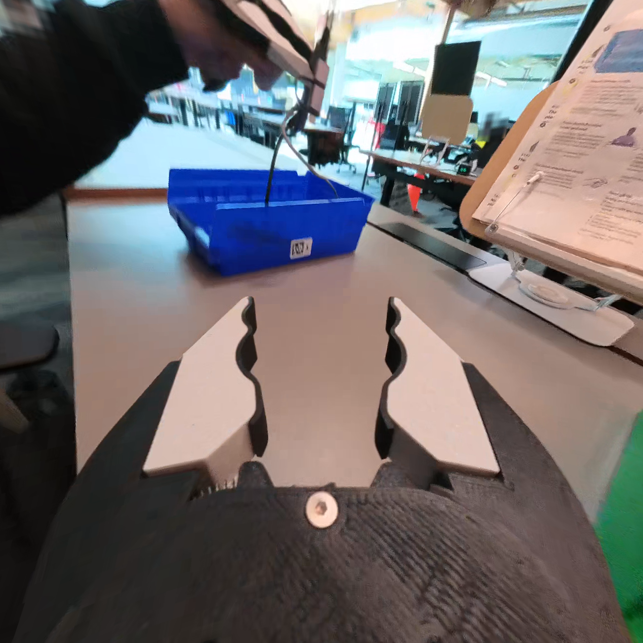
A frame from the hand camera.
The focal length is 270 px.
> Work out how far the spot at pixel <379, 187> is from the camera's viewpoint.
4668mm.
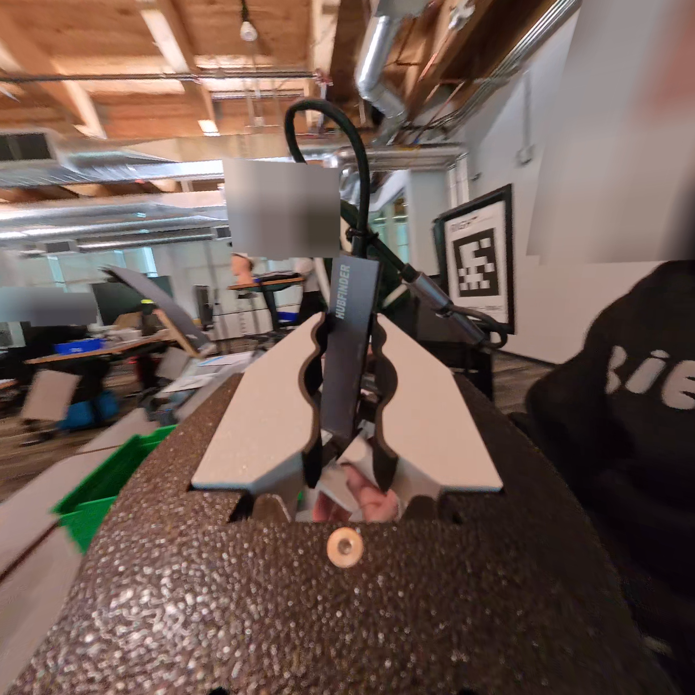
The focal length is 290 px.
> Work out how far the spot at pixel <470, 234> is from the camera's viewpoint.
717mm.
